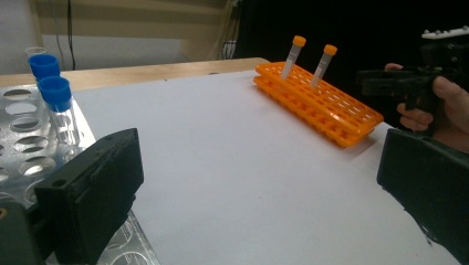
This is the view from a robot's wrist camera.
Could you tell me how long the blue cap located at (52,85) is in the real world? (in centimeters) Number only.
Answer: 2.3
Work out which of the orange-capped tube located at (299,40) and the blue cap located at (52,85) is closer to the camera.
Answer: blue cap
